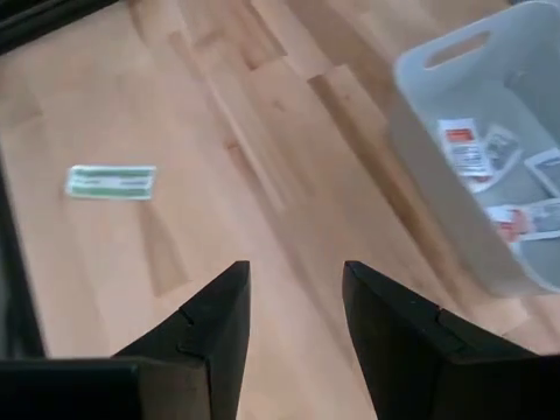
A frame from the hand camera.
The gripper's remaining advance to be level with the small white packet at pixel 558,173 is 20.5 centimeters.
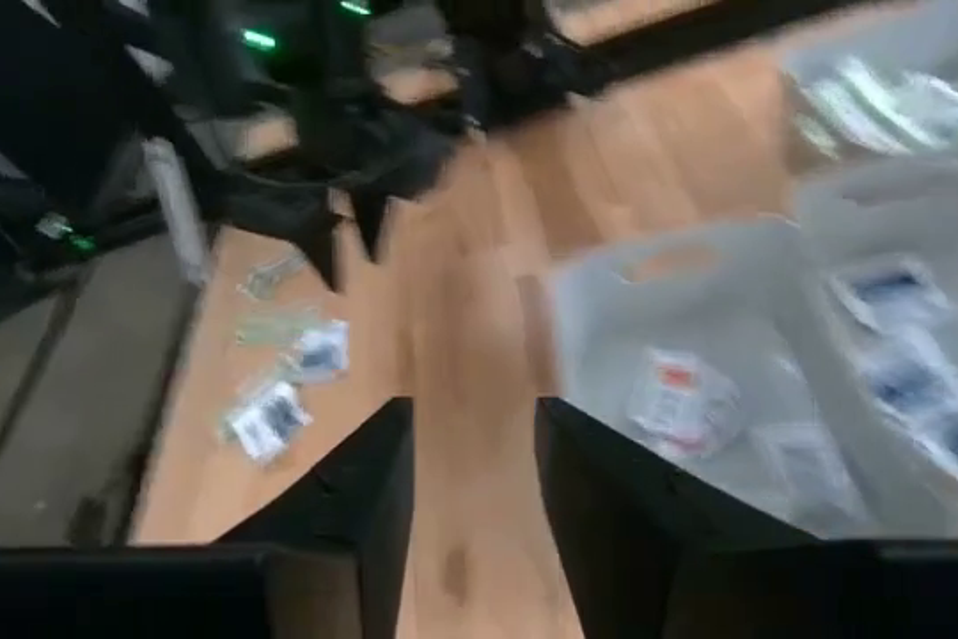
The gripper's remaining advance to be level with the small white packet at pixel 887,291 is 23.6 centimeters.
